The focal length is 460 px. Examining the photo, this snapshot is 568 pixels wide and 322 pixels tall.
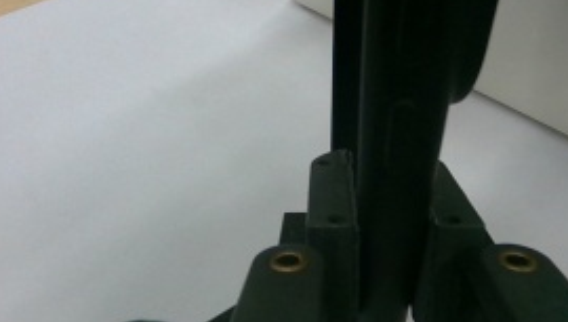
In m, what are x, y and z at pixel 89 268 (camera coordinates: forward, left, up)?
(0.215, 0.086, -0.048)

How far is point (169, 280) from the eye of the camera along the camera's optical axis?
0.690 feet

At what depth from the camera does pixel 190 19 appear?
349mm

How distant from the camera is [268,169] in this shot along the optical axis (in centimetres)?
25.3

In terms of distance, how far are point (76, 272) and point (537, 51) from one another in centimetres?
26.0

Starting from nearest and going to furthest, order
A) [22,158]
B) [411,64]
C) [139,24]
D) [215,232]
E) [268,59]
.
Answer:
[411,64]
[215,232]
[22,158]
[268,59]
[139,24]

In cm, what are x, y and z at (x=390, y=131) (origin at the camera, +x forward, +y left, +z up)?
(6.7, -1.6, 0.4)

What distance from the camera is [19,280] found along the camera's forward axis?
21.1cm

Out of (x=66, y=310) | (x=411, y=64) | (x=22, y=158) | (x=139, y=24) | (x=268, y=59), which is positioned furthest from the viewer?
(x=139, y=24)

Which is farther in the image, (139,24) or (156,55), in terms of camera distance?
(139,24)

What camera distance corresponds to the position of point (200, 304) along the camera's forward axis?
20.3 centimetres

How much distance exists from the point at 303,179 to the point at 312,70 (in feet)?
0.312

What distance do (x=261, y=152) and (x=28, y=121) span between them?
13.5 cm

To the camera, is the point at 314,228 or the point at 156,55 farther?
the point at 156,55

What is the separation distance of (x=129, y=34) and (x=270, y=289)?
309 millimetres

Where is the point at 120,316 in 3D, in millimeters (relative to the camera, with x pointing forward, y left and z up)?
(200, 67, -65)

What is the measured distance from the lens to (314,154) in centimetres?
26.0

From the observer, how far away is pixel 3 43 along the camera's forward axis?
327mm

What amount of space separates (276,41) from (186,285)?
19.3 centimetres

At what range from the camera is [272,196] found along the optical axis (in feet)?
0.790

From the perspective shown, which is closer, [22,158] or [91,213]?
[91,213]

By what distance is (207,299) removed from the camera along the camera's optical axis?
0.204 metres

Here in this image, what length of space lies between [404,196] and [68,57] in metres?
0.302
